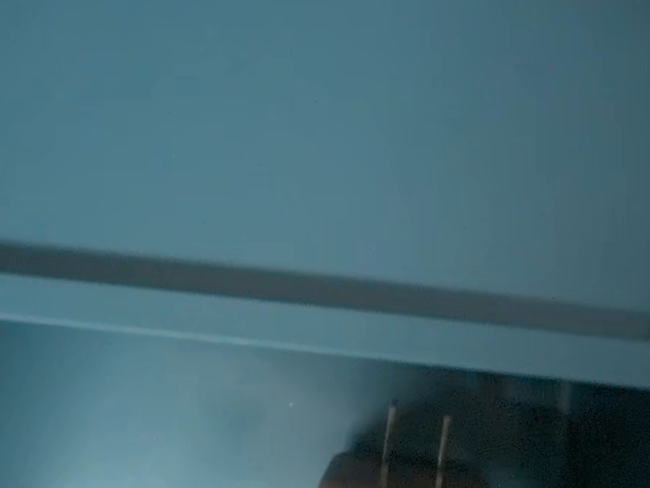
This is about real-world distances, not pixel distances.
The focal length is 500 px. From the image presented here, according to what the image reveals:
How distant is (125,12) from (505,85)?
0.210 feet

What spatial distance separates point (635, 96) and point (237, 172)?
0.215ft

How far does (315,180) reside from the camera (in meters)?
0.081

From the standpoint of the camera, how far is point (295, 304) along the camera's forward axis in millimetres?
76

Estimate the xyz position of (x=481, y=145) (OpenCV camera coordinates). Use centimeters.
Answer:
(2.5, -1.5, 7.8)

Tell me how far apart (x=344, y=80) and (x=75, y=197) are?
45 mm

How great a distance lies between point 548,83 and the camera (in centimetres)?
7.8

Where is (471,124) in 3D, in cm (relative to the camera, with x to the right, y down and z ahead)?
(2.4, -1.8, 7.9)

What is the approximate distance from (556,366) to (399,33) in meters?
0.056

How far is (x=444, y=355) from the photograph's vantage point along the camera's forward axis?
7.1 cm

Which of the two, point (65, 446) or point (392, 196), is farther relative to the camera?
point (65, 446)

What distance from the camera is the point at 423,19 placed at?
0.084m

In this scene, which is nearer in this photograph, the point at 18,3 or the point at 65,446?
the point at 18,3

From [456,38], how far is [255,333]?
54 mm

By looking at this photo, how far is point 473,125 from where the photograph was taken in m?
0.079

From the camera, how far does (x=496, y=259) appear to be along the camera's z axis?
74 mm

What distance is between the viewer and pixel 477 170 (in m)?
0.077

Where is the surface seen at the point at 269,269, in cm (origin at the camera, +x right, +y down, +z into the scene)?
(-0.8, 0.4, 7.9)

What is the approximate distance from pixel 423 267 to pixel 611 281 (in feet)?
0.095

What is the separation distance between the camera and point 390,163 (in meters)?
0.080

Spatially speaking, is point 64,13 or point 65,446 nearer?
point 64,13
